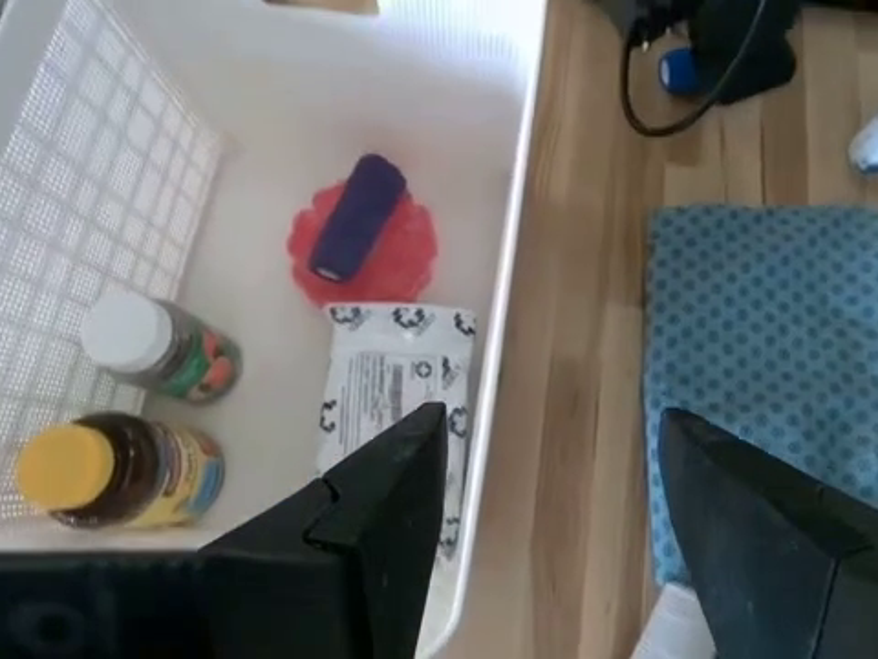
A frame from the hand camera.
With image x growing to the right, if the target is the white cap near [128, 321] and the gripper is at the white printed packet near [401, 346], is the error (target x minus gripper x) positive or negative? negative
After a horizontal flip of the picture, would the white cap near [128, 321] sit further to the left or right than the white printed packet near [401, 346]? right
